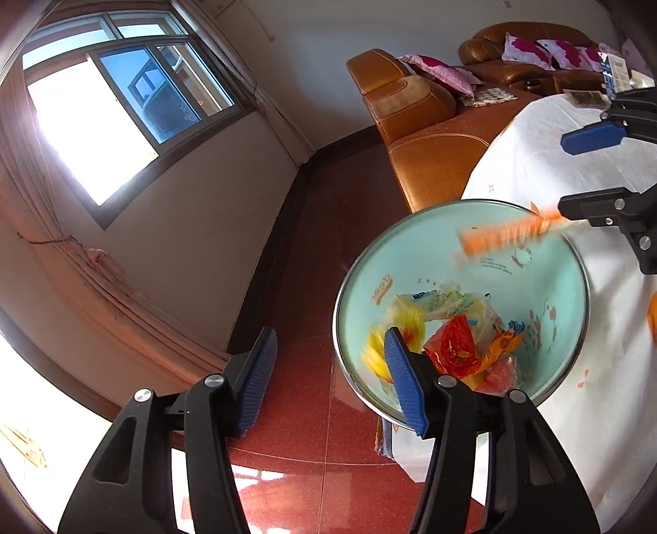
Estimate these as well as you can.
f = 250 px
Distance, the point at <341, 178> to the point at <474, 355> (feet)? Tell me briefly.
Straight line: 6.7 feet.
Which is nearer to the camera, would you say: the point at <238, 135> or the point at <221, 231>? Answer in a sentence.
Pretty sure it's the point at <221, 231>.
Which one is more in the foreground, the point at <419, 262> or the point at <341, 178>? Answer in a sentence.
That would be the point at <419, 262>.
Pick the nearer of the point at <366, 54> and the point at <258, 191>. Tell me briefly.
The point at <366, 54>, by the look of it.
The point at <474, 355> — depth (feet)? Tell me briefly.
Around 0.8 feet.
